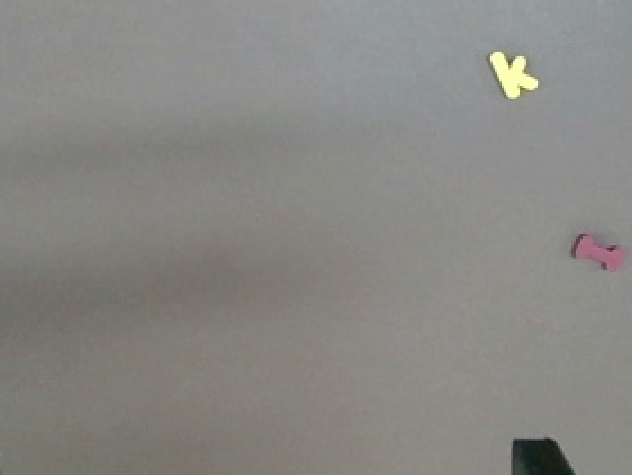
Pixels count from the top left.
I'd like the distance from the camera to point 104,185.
It's about 60.1 cm away.
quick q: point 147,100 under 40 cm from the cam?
No
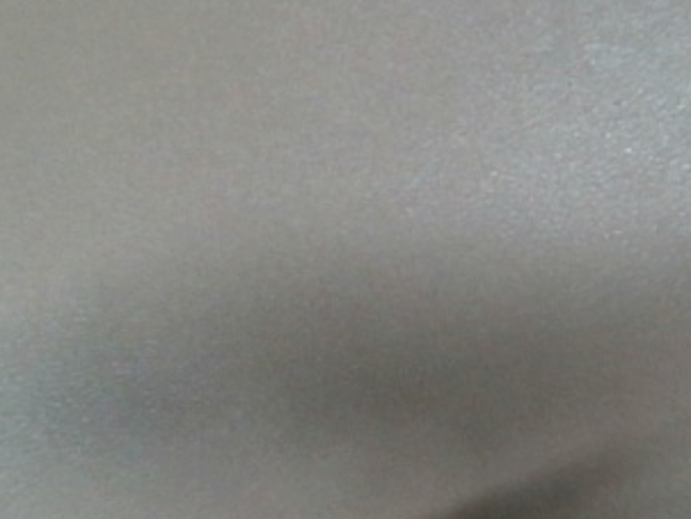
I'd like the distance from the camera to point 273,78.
It's about 15.2 cm away.
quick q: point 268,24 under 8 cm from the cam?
No
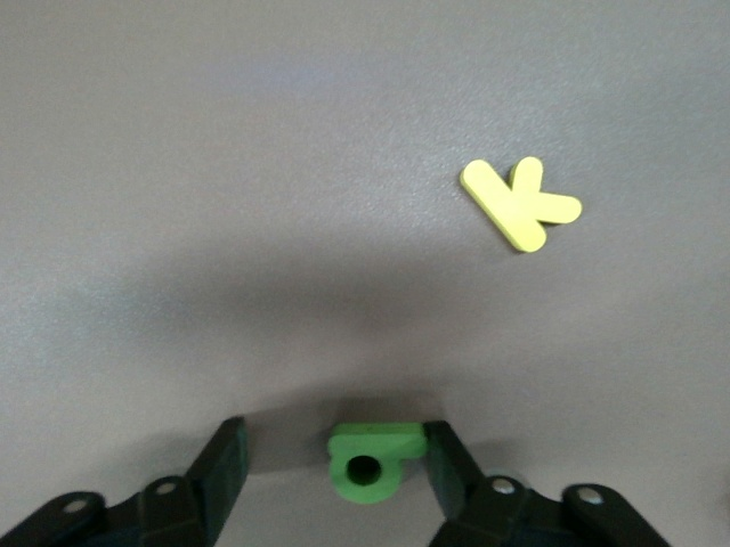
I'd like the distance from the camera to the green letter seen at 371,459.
It's about 14.8 cm away.
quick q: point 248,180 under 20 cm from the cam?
Yes
